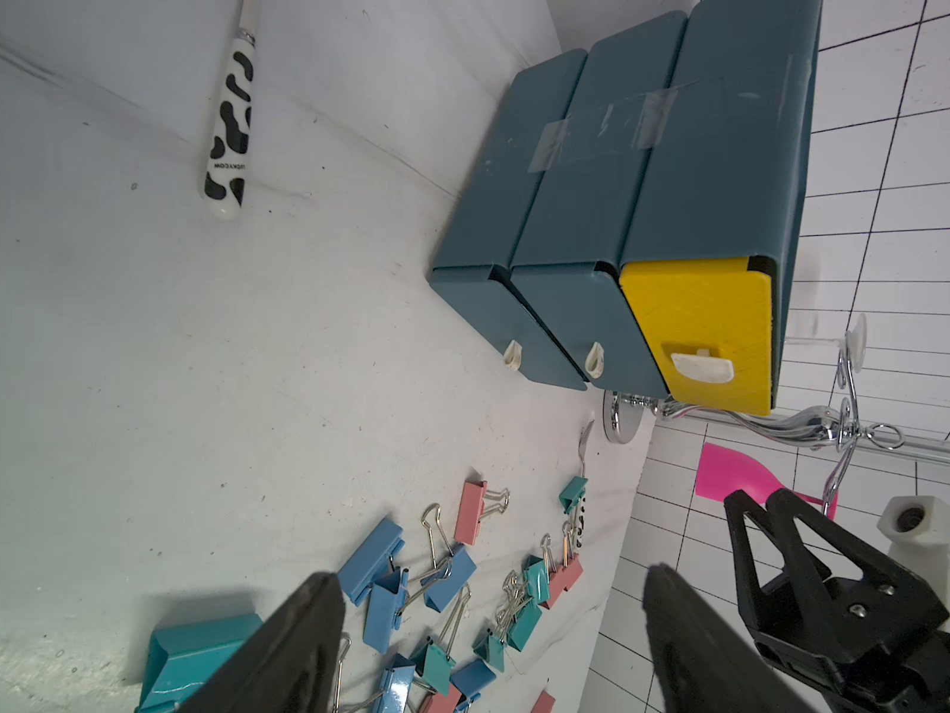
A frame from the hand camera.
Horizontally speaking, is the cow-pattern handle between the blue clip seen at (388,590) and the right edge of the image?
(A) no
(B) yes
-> (A) no
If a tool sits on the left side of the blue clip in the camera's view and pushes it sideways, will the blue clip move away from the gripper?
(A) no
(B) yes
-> (A) no
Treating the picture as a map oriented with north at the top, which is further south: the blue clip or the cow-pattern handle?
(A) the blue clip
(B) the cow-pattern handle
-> (A) the blue clip
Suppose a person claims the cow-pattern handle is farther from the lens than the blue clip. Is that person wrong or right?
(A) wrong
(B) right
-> (A) wrong
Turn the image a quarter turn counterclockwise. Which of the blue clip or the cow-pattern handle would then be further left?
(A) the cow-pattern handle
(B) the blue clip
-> (A) the cow-pattern handle
